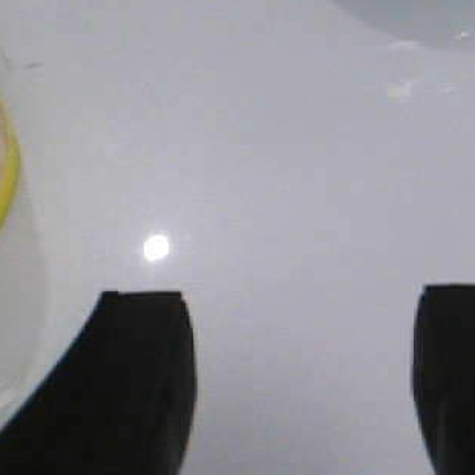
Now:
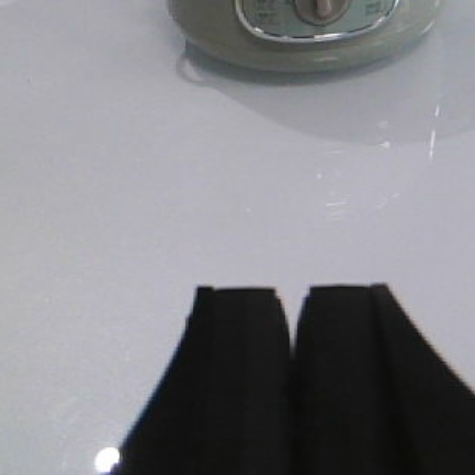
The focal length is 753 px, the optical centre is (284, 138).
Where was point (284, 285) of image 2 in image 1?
[358, 210]
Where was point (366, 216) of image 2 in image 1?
[444, 140]
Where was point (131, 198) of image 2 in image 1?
[206, 95]
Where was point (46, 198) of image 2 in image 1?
[123, 87]
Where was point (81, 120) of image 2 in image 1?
out of view
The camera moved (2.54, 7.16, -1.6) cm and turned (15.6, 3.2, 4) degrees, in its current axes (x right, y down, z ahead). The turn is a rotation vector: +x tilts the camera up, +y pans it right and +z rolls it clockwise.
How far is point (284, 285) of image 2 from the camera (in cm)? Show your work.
In image 1: (358, 210)
Lens distortion: small
Without the rotation = (358, 210) rotated by (-15.6, -3.2, -4) degrees = (332, 423)
Shift in y = 423 - 285 = 138 px
Pixels from centre = 423 - 138 = 285 px
Depth = (focal length · move down - pixels from centre · move ahead) / shift = (753 · 7.16 - 285 · (-1.6)) / 138 = (5391.48 - (-456)) / 138 = 5847.48 / 138 = 42.4 cm
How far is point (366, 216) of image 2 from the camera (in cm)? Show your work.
In image 1: (444, 140)
Lens distortion: small
Without the rotation = (444, 140) rotated by (-15.6, -3.2, -4) degrees = (412, 339)
Shift in y = 339 - 216 = 123 px
Pixels from centre = 339 - 138 = 201 px
Depth = (focal length · move down - pixels from centre · move ahead) / shift = (753 · 7.16 - 201 · (-1.6)) / 123 = (5391.48 - (-321.6)) / 123 = 5713.08 / 123 = 46.4 cm
